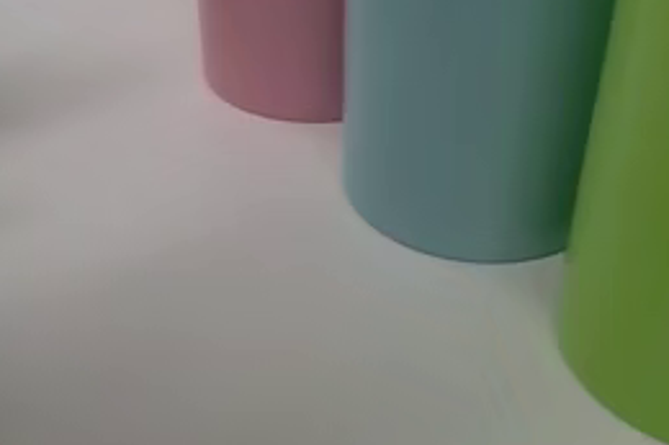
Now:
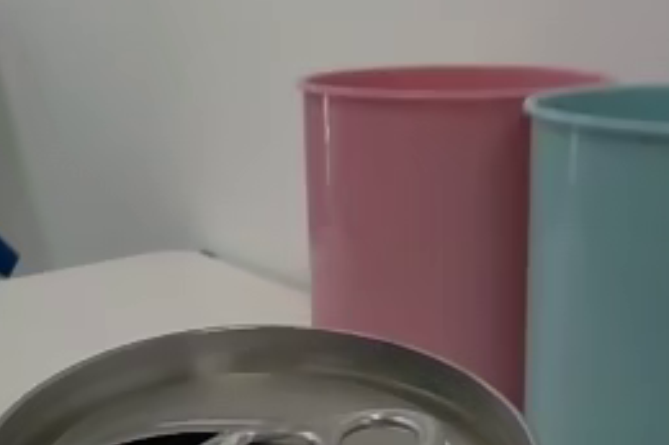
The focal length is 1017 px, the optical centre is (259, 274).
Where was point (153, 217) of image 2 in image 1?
out of view
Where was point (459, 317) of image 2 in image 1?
out of view
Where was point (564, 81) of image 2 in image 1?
out of view
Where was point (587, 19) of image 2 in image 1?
out of view
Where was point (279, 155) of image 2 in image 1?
out of view
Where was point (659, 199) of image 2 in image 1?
out of view
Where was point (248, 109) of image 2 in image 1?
out of view
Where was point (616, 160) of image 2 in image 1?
out of view
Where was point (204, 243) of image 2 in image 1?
out of view
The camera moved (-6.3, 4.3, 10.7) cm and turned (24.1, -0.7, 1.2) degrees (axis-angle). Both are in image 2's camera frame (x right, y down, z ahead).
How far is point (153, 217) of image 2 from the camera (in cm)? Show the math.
Match in image 1: out of view, so can't triangulate
Depth by eye ≈ 116.6 cm
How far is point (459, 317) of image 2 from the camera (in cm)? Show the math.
Match in image 1: out of view, so can't triangulate
Depth by eye ≈ 48.0 cm
